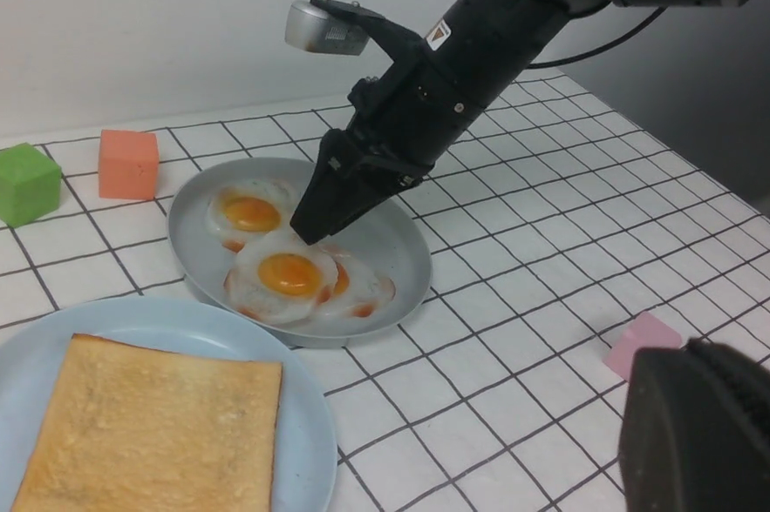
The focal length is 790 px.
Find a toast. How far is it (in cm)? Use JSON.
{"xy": [158, 427], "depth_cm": 40.2}
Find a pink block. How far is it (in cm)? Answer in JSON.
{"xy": [646, 332], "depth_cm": 60.4}
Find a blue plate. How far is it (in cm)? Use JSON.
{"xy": [3, 397], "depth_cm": 41.9}
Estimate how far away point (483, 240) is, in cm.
70.3
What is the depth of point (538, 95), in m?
1.038
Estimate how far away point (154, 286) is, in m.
0.524
